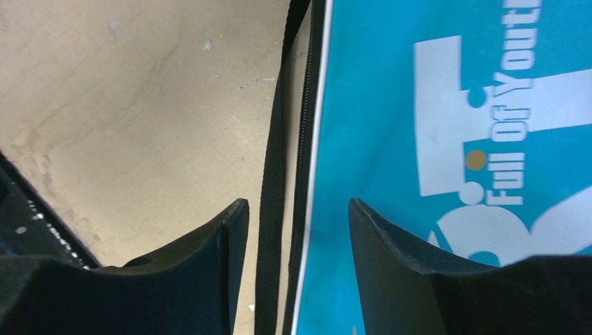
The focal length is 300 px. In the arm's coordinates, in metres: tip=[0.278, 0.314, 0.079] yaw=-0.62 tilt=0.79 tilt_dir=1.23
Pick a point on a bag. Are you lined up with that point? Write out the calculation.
Bag: at (447, 118)
Going straight down, the gripper lands at: (313, 190)
Gap right in the image ≈ 0.074 m
Gap up in the image ≈ 0.041 m
Image right, in the arm's axes = (cos(yaw), sin(yaw)) = (cos(-0.62), sin(-0.62)) = (0.814, -0.581)
Image up, in the arm's axes = (-sin(yaw), cos(yaw)) = (0.581, 0.814)
Move = gap right · image right + gap up · image up = 0.074 · (0.814, -0.581) + 0.041 · (0.581, 0.814) = (0.084, -0.010) m
New position = tip + move = (0.278, 0.314) + (0.084, -0.010) = (0.362, 0.304) m
Distance to move = √(0.084² + (-0.010)²) = 0.085 m
Lined up (within 0.02 m)? 0.085 ≥ 0.02, so no
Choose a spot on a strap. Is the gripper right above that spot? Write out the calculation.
Strap: at (276, 165)
Going straight down, the gripper lands at: (313, 190)
Gap right in the image ≈ -0.036 m
Gap up in the image ≈ 0.009 m
Image right, in the arm's axes = (cos(yaw), sin(yaw)) = (cos(-0.62), sin(-0.62)) = (0.814, -0.581)
Image up, in the arm's axes = (-sin(yaw), cos(yaw)) = (0.581, 0.814)
Move = gap right · image right + gap up · image up = -0.036 · (0.814, -0.581) + 0.009 · (0.581, 0.814) = (-0.024, 0.028) m
New position = tip + move = (0.278, 0.314) + (-0.024, 0.028) = (0.254, 0.342) m
Distance to move = √((-0.024)² + 0.028²) = 0.037 m
Lined up (within 0.02 m)? 0.037 ≥ 0.02, so no
